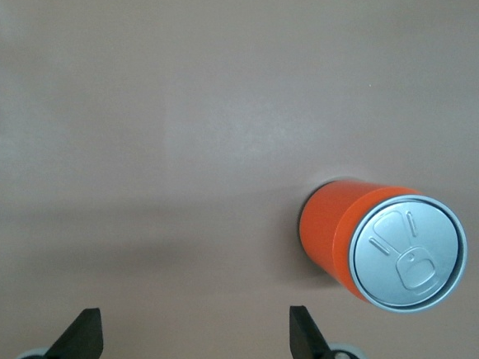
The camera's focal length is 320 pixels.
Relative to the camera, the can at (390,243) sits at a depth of 43 cm.
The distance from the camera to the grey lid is 43 cm.
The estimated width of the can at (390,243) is 16 cm.
